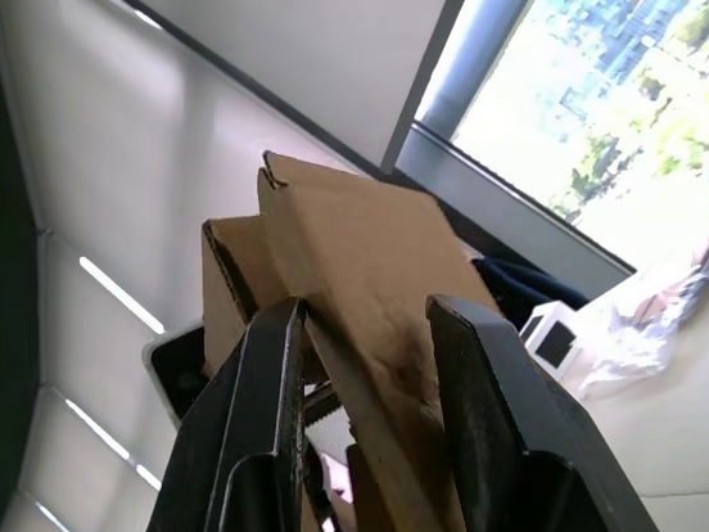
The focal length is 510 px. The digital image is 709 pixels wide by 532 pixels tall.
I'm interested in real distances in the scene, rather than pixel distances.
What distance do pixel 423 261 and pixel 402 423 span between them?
2.06 inches

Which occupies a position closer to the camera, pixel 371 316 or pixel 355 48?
pixel 371 316

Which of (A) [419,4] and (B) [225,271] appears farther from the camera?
(A) [419,4]

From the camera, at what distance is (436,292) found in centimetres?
12.1

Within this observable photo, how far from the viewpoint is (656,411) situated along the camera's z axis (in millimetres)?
435

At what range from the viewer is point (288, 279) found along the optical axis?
0.107 m

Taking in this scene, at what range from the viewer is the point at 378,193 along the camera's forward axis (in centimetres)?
13.2

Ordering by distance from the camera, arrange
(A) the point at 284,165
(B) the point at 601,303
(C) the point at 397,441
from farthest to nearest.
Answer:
(B) the point at 601,303, (A) the point at 284,165, (C) the point at 397,441

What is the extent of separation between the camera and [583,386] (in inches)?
22.58

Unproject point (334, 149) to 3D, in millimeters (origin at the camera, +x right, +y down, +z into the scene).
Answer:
(-44, -254, 1106)

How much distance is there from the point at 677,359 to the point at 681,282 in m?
0.098

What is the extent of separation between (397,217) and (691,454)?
1.196 ft

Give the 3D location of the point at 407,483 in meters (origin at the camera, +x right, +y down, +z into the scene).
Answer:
(0.009, 0.035, 0.080)

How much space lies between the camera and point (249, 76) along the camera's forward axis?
3.617ft

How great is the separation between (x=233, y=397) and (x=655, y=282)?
60.1 cm

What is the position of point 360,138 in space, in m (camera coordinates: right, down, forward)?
(0.012, -0.266, 1.052)

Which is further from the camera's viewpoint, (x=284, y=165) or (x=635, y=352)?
(x=635, y=352)

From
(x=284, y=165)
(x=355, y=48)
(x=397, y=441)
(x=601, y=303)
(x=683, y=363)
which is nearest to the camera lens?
(x=397, y=441)

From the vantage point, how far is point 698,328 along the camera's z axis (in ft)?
1.522

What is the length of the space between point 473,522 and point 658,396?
467 millimetres

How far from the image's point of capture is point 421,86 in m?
0.922

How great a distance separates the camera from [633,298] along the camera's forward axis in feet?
1.871

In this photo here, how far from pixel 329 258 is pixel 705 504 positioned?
0.360 meters
